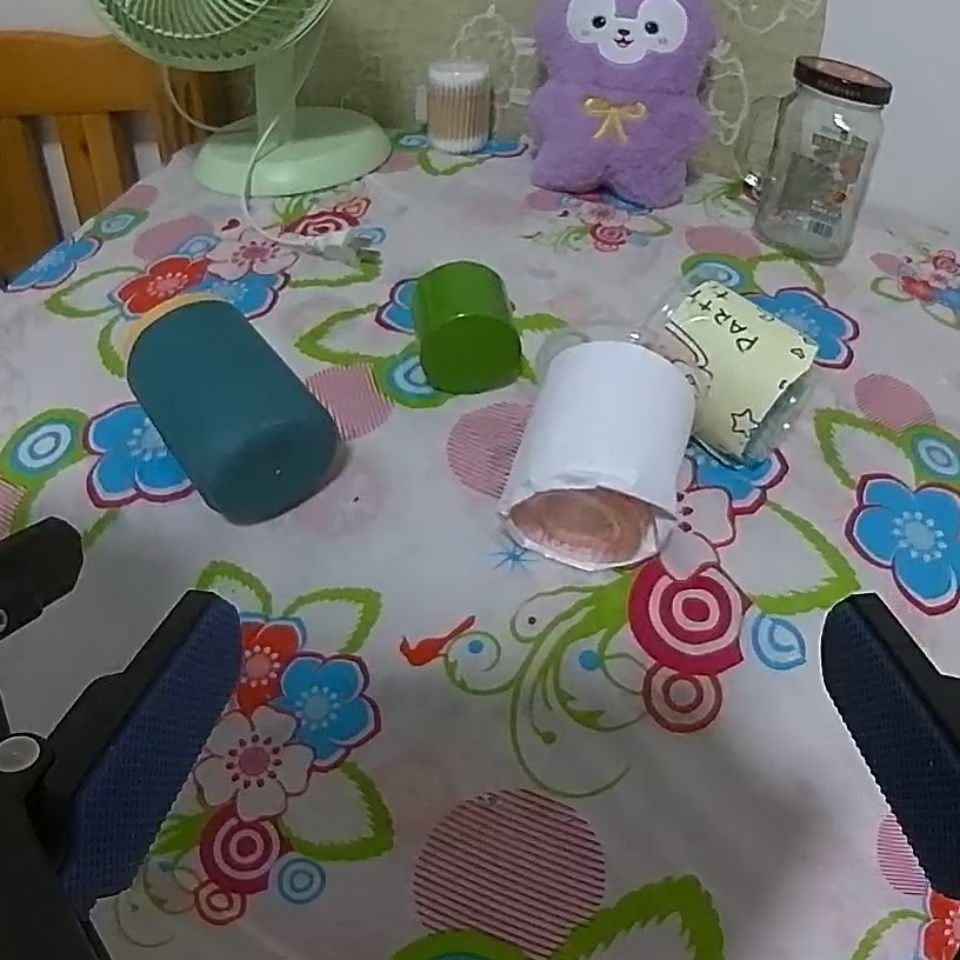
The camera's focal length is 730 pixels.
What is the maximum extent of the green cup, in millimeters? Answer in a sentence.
In the real world, the longest dimension of the green cup is about 66 mm.
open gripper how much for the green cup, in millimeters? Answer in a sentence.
To fit around the green cup, the fingers should spread 45 mm.
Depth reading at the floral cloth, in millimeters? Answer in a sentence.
The depth of the floral cloth is 204 mm.
